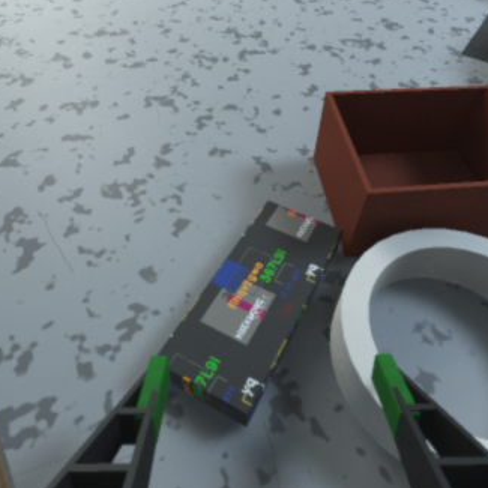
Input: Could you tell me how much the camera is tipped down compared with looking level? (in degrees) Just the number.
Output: 52
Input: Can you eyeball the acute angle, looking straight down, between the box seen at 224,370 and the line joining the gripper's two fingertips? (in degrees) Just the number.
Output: 61
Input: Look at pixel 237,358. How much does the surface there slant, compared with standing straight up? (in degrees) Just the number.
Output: 90
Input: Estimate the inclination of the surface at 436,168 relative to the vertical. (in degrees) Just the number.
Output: 90
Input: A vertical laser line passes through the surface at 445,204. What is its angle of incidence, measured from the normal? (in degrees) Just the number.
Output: 90
